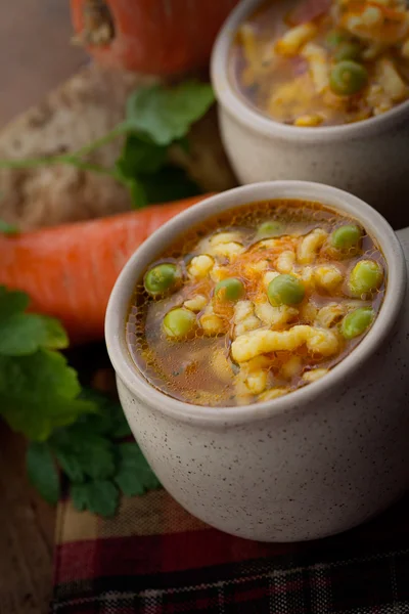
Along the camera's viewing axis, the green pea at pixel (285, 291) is 35.1 cm out.
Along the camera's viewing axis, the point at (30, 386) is 44.1 cm out.
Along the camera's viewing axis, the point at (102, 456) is 42.7 cm out.
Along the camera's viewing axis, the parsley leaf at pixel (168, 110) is 49.9 cm out.
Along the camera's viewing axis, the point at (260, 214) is 39.1 cm out.
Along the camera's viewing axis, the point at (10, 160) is 52.2 cm out.
